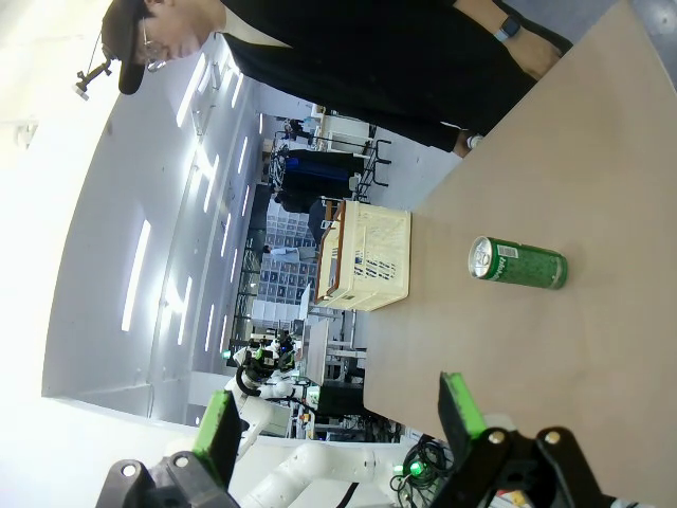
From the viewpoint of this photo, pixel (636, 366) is 0.31 meters away.
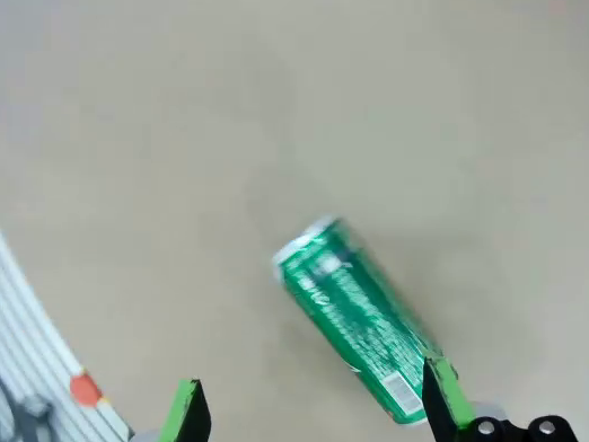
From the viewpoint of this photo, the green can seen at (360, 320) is 0.22 meters away.
